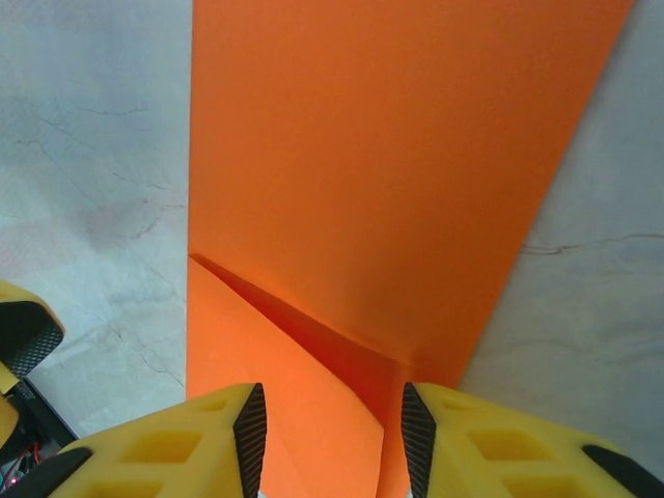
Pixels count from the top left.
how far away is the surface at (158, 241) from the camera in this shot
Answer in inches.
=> 6.1 in
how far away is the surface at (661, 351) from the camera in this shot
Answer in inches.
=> 2.7 in
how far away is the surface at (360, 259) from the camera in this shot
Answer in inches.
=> 3.9 in
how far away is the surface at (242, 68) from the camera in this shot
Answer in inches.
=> 4.1 in
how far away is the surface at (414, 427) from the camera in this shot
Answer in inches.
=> 3.2 in
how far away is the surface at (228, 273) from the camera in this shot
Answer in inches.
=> 5.3 in
